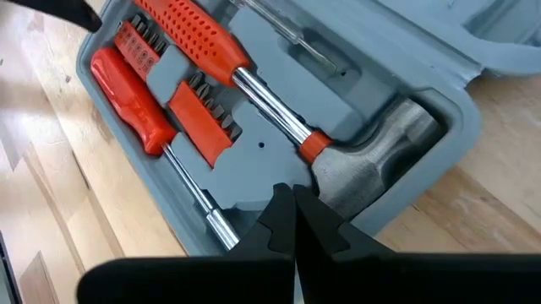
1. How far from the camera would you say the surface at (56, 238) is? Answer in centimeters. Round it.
18 centimeters.
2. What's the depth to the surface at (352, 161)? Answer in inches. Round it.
4 inches.
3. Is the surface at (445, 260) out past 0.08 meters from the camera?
No.
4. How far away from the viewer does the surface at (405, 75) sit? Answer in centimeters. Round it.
9 centimeters.
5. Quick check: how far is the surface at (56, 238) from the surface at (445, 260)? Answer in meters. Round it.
0.23 meters.
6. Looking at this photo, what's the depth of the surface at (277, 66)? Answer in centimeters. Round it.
11 centimeters.
